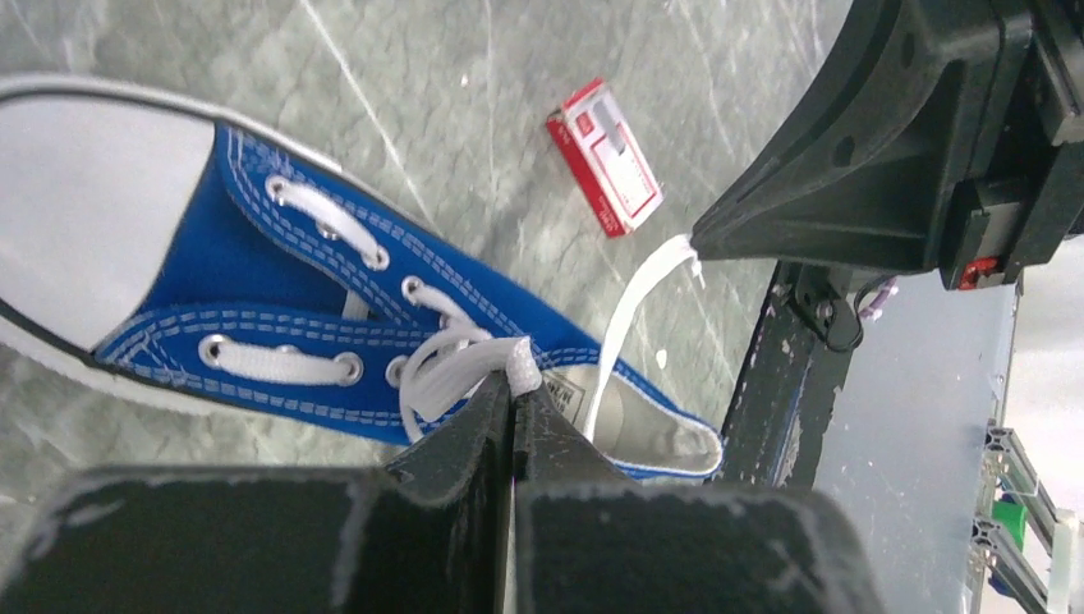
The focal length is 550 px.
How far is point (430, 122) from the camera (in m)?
0.23
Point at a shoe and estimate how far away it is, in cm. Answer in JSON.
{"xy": [220, 284], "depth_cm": 14.8}
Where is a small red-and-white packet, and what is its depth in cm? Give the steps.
Pixel: (588, 127)
Opposite edges: (571, 97), (641, 222)
Apparent span = sqrt((641 - 571)^2 + (222 - 97)^2) = 143 px
Actual span: about 7.1 cm
Distance from the camera = focal length * actual span / apparent span = 550 * 7.1 / 143 = 27.3 cm
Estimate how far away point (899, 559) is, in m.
0.51
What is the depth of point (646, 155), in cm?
31.5
